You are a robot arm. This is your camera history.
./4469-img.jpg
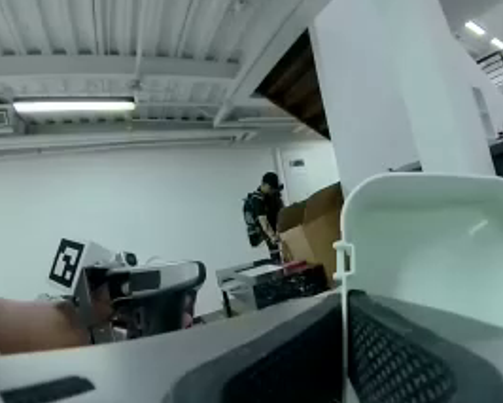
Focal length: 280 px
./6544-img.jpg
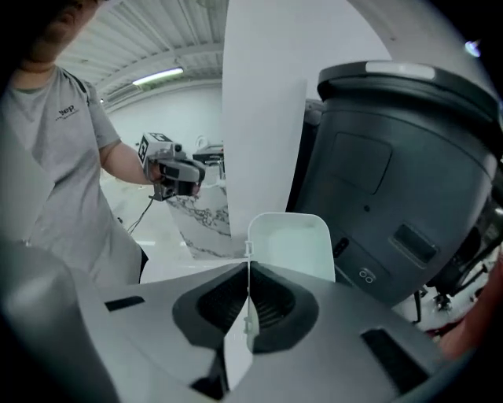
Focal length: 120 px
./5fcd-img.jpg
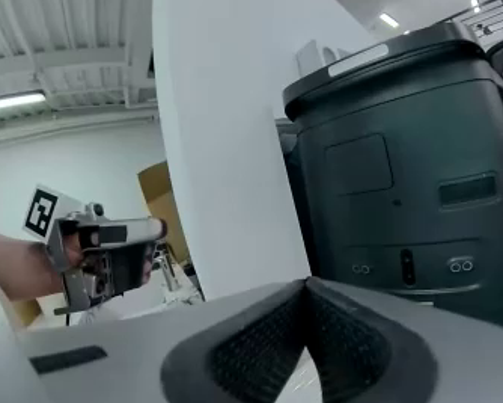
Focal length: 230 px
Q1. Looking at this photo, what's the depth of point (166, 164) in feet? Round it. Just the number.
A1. 5

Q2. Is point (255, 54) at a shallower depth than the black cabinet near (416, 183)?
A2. no

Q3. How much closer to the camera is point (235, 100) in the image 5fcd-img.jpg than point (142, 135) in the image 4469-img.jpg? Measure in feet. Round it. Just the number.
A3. 11

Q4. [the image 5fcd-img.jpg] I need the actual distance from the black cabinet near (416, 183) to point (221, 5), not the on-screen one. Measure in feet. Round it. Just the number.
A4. 2

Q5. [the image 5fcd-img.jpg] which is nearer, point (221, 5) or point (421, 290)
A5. point (421, 290)

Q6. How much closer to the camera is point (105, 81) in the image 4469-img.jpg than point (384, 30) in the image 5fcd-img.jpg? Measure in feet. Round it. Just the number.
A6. 4

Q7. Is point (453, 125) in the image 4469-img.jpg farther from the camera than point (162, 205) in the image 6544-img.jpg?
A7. no

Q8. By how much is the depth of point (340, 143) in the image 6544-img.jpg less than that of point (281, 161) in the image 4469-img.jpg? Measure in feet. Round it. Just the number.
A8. 13

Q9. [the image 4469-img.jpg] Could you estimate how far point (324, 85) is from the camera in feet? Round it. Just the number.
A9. 6

